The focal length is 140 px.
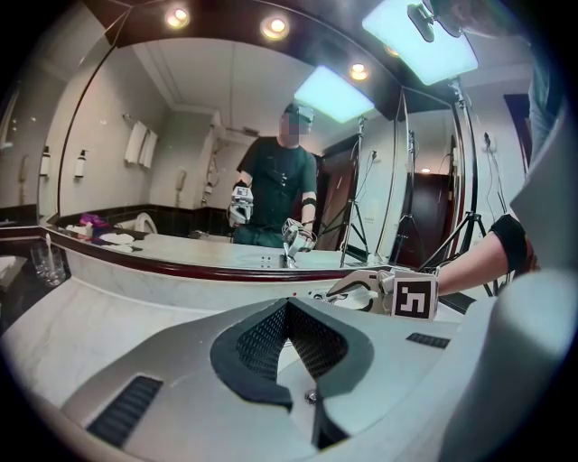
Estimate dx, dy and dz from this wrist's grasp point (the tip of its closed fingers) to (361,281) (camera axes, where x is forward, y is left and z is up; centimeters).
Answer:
(11.9, -13.5, -4.4)

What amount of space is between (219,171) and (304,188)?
5.383 ft

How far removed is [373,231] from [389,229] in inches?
4.92

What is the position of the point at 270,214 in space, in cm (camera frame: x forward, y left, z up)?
(91.0, 10.5, 10.3)

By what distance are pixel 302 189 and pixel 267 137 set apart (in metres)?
0.438

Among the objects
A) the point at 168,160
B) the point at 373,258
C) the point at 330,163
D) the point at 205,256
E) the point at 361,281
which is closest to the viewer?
the point at 361,281

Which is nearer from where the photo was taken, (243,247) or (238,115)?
(243,247)

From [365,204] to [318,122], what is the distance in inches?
48.49

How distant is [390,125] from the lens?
768 millimetres

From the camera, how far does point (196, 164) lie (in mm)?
1317

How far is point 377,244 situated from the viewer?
2.860 feet

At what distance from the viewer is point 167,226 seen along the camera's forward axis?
1.320 m

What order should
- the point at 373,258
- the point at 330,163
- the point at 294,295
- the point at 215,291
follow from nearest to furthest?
the point at 215,291, the point at 294,295, the point at 373,258, the point at 330,163

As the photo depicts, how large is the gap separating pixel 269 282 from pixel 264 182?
0.691 metres

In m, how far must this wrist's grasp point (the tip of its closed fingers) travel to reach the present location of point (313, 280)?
0.296

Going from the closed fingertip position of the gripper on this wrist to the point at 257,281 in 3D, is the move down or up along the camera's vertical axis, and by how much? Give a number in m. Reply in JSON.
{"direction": "down", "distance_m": 0.073}

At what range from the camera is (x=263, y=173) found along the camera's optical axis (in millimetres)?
836

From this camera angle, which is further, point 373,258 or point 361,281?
point 373,258

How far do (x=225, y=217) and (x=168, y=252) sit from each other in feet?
5.561

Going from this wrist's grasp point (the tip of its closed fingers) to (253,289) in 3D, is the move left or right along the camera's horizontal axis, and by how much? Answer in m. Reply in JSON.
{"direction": "left", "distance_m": 0.091}

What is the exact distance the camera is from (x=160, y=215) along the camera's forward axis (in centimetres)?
125.2

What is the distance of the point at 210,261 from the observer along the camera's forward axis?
0.592 m

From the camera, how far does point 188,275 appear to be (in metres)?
0.260

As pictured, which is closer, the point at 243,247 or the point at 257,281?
the point at 257,281

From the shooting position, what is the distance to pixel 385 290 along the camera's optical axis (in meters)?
0.176

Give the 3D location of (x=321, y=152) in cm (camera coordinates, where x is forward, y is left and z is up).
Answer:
(206.5, -58.5, 128.4)

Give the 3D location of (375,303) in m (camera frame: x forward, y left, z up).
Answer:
(0.195, -0.156, -0.130)
